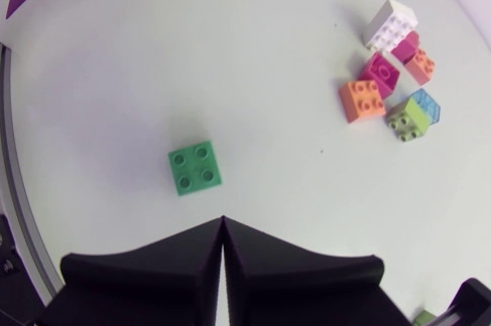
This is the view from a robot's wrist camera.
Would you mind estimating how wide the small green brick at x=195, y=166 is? About 3.1 cm
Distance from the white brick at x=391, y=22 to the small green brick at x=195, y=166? About 21.4 cm
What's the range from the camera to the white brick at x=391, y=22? About 13.7 cm
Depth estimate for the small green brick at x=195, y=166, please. About 15.5 cm
